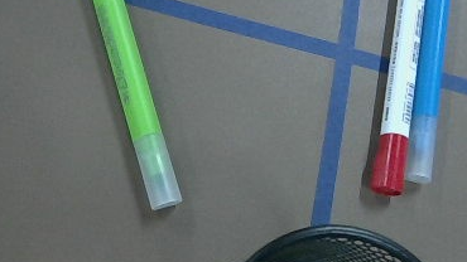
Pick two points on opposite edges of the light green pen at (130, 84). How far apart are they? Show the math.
Actual size ≈ 1.5 cm
Edges: (118, 88), (147, 80)
Apparent size = √((147 - 118)² + (88 - 80)²) = 30 px
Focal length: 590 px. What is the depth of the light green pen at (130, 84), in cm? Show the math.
Depth = focal length × actual size / apparent size = 590 × 1.5 / 30 = 29.5 cm
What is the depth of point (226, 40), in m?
0.322
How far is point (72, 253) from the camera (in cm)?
27.8
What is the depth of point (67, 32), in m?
0.306
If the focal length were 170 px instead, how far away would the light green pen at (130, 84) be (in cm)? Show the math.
Depth = focal length × actual size / apparent size = 170 × 1.5 / 30 = 8.5 cm
